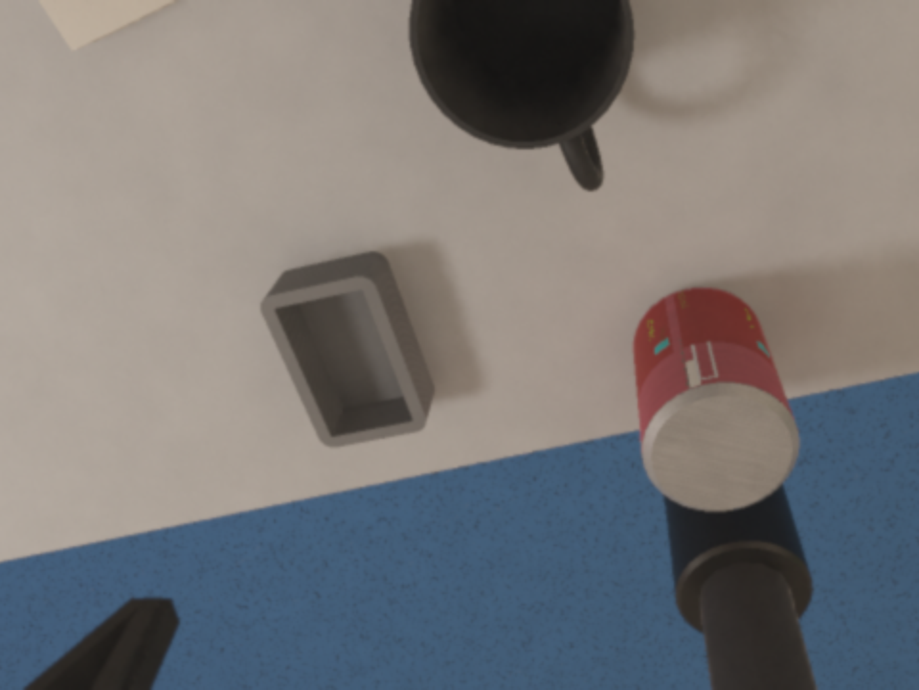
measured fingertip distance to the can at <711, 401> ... 29.8 cm.
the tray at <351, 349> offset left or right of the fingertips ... Left: 11.6 cm.
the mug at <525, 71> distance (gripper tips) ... 36.6 cm.
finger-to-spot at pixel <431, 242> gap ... 39.2 cm.
